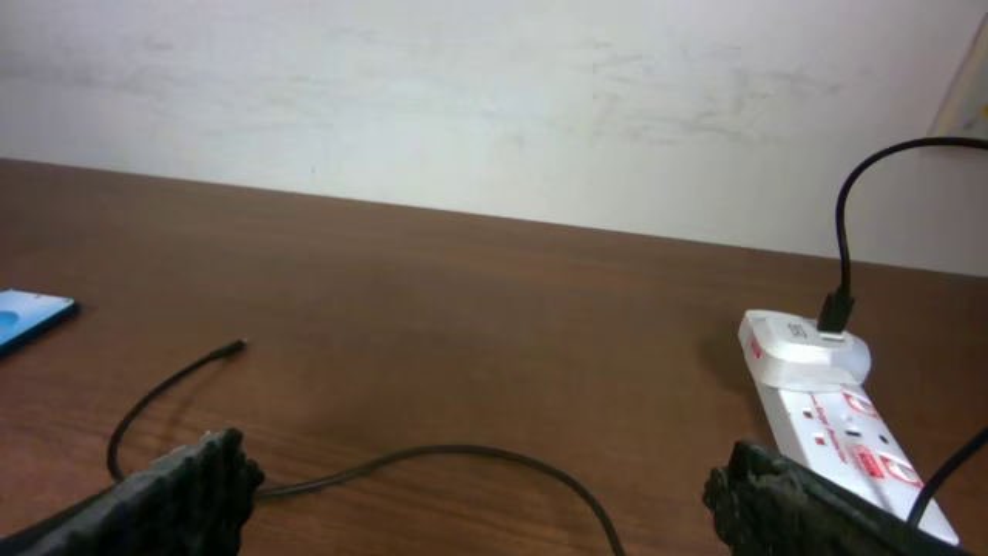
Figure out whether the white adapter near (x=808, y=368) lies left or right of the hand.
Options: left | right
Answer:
right
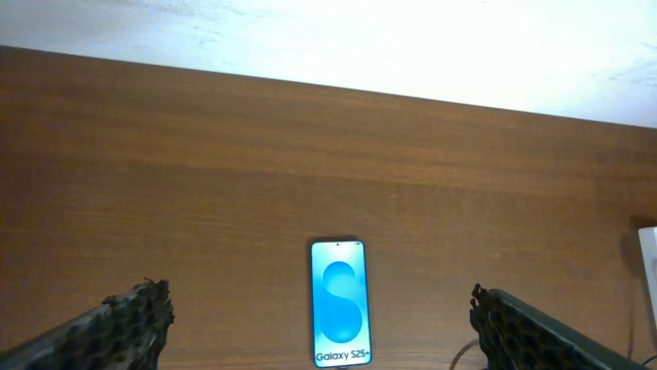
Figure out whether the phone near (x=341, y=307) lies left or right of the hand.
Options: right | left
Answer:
right
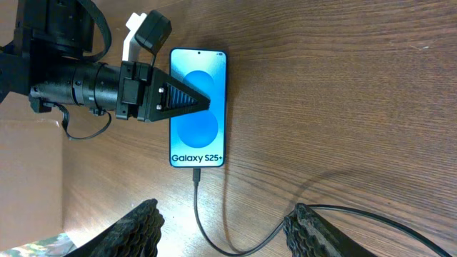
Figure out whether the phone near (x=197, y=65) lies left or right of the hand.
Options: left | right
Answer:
left
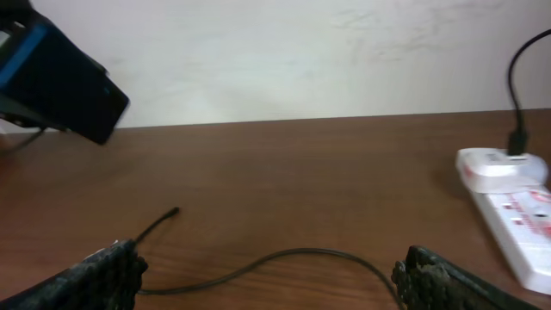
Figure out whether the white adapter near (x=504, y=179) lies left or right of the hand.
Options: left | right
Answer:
right
